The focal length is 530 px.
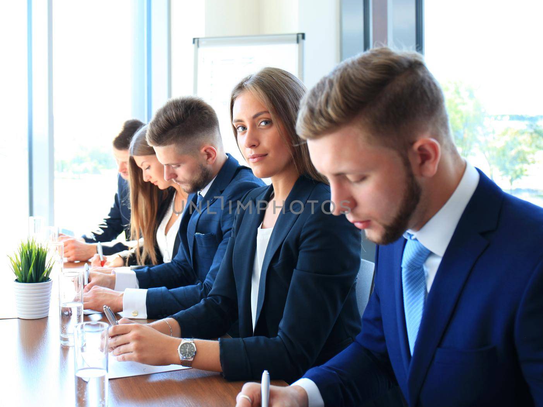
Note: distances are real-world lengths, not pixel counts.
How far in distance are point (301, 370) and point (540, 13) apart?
2559mm

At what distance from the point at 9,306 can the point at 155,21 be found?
3602 millimetres

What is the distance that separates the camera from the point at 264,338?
4.32 feet

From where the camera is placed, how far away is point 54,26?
14.8 ft

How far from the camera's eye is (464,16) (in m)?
3.27

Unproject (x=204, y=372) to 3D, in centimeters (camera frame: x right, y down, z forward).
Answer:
(-16, 40, 124)

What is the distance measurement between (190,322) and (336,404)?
541mm

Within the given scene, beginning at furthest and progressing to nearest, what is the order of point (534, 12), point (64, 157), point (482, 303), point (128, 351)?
point (64, 157), point (534, 12), point (128, 351), point (482, 303)

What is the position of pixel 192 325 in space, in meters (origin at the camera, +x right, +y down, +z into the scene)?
(-0.23, 0.35, 1.53)

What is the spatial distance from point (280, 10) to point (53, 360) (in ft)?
11.3

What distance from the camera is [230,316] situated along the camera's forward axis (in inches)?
65.1

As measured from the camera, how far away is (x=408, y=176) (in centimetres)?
98

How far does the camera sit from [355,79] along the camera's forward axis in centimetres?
98

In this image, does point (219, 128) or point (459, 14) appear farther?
point (459, 14)

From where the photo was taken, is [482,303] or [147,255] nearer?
[482,303]

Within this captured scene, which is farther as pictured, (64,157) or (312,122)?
(64,157)

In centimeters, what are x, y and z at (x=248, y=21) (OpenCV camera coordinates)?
(-20, -155, 450)

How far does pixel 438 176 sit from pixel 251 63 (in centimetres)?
327

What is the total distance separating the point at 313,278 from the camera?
4.49 feet

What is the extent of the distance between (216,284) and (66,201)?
11.5 feet

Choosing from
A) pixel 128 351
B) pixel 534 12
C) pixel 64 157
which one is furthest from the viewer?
pixel 64 157

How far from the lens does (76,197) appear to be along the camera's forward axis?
4.81 meters

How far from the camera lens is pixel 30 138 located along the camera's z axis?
4.48 m
